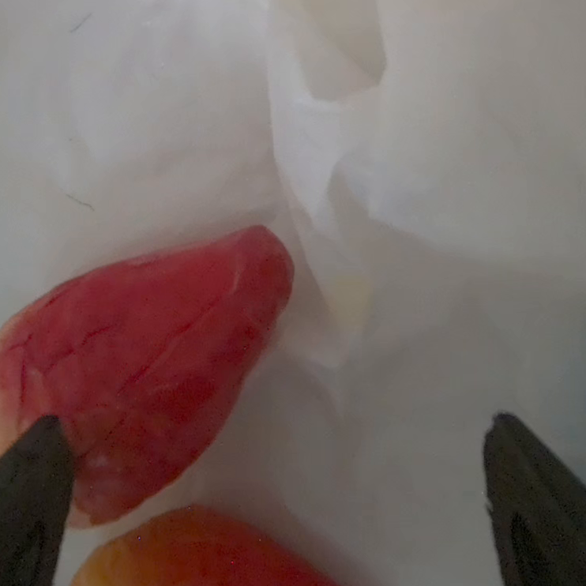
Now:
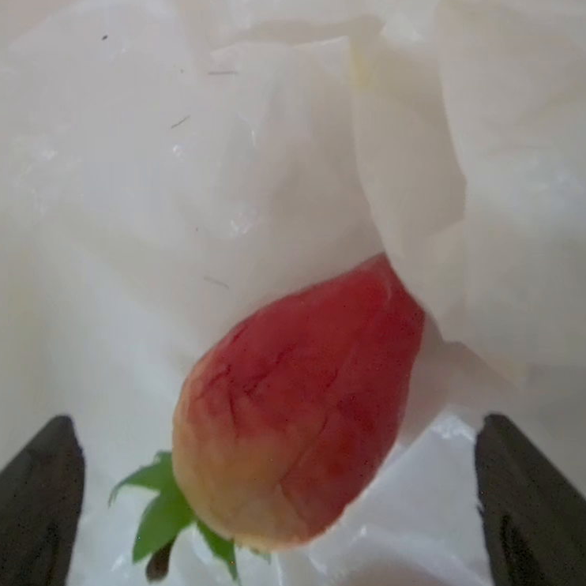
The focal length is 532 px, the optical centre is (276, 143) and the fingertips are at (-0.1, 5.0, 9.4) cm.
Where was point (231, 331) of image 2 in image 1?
[53, 290]
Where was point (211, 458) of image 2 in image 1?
out of view
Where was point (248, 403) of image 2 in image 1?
[40, 383]
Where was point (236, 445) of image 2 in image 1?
[18, 424]
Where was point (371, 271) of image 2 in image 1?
[227, 250]
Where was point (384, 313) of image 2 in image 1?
[224, 305]
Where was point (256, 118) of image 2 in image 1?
[163, 27]
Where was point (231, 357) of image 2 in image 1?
[37, 324]
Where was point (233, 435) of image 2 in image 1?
[17, 414]
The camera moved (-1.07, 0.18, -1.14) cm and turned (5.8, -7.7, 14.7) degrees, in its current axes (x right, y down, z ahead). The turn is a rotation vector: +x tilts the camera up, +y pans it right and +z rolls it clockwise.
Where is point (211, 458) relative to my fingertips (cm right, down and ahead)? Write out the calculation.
Same point in image 1: out of view, so can't triangulate
Depth by eye ≈ 10.9 cm
Right of the camera ≈ -1.3 cm
Down from the camera ≈ 6.1 cm
From the fingertips = (right, down, depth) - fingertips = (-1.3, 6.1, 10.9) - (-0.1, 5.0, 9.4) = (-1.2, 1.1, 1.5) cm
Would the fingertips close on that exact spot? maybe
